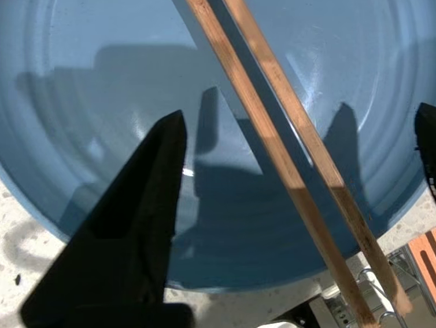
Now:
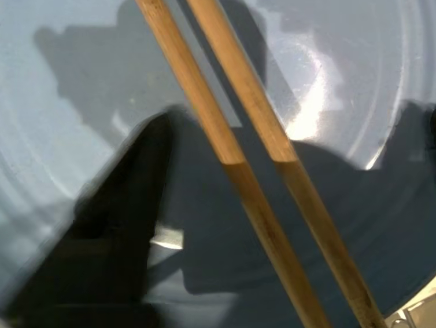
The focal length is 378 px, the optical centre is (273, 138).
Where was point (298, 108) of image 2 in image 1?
[302, 88]
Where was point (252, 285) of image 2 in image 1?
[273, 226]
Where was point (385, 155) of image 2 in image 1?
[372, 124]
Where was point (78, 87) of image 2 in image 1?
[129, 75]
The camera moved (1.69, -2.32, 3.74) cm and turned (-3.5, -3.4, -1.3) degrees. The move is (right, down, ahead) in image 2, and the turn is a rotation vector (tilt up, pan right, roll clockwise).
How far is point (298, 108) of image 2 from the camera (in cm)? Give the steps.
Same point in image 1: (302, 88)
Lens distortion: small
Corrected for the turn = (302, 88) rotated by (3.5, 3.4, 1.3) degrees = (327, 65)
Shift in y = 65 - 108 = -43 px
Pixels from centre = 65 - 138 = -73 px
Depth = (focal length * move down - pixels from centre * move ahead) / shift = (378 * (-2.32) - (-73) * 3.74) / (-43) = (-876.96 - (-273.02)) / (-43) = -603.94 / (-43) = 14.0 cm
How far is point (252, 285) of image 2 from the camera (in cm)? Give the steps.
Same point in image 1: (273, 226)
Lens distortion: small
Corrected for the turn = (273, 226) rotated by (3.5, 3.4, 1.3) degrees = (294, 202)
Shift in y = 202 - 285 = -83 px
Pixels from centre = 202 - 138 = 64 px
Depth = (focal length * move down - pixels from centre * move ahead) / shift = (378 * (-2.32) - 64 * 3.74) / (-83) = (-876.96 - 239.36) / (-83) = -1116.32 / (-83) = 13.4 cm
